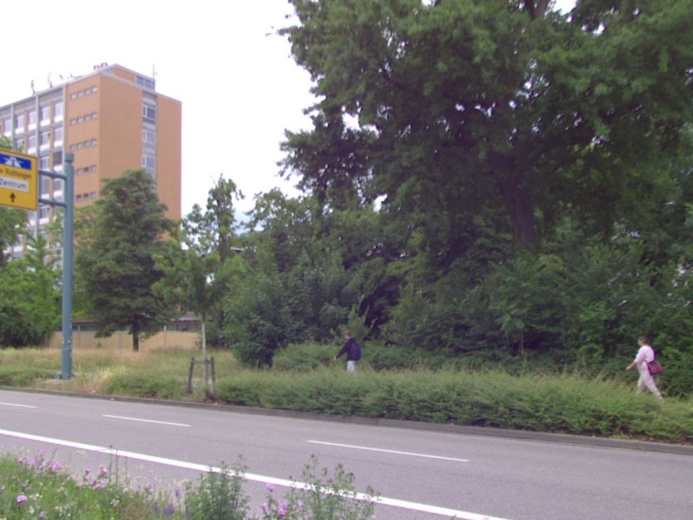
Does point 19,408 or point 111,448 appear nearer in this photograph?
point 111,448

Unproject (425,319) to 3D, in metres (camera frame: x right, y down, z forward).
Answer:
(2.42, 1.79, 22.12)

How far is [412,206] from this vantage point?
2205 centimetres

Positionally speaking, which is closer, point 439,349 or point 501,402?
point 501,402

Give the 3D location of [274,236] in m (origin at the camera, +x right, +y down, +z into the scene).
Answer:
(-3.34, -1.05, 33.27)

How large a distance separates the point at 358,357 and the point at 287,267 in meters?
11.8

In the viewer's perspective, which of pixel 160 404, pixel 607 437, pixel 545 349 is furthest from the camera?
pixel 545 349

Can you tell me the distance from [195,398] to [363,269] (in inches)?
714

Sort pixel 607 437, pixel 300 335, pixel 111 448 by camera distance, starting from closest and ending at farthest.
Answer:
pixel 111 448 → pixel 607 437 → pixel 300 335

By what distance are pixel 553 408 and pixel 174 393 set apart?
10.7 meters

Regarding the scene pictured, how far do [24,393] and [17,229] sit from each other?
36711 mm

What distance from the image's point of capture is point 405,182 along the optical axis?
21.2 m

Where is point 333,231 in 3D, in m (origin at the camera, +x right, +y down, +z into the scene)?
(-0.75, -1.40, 38.29)

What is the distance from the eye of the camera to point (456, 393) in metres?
13.6

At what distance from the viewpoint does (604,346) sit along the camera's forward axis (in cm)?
1873

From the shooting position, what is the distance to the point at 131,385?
20.8 meters

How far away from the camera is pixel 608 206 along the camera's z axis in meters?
27.4

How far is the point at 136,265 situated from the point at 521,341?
26439mm

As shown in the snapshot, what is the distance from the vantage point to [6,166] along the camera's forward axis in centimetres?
2237

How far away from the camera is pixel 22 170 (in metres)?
22.8

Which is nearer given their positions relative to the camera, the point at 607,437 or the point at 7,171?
the point at 607,437

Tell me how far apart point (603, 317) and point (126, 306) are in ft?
92.2

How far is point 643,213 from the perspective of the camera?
25.5 metres
